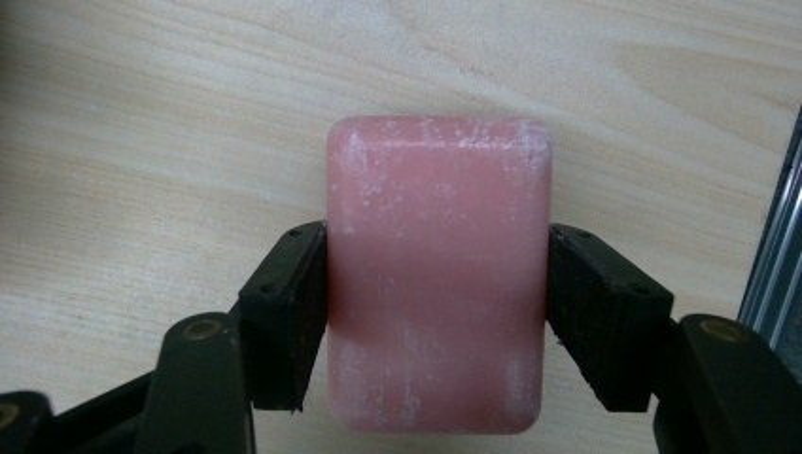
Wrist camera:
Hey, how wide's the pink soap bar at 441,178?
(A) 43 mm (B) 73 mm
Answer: A
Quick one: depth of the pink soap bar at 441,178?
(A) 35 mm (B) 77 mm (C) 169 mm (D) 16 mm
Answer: B
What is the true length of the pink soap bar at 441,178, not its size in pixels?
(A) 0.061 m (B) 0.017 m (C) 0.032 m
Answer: A
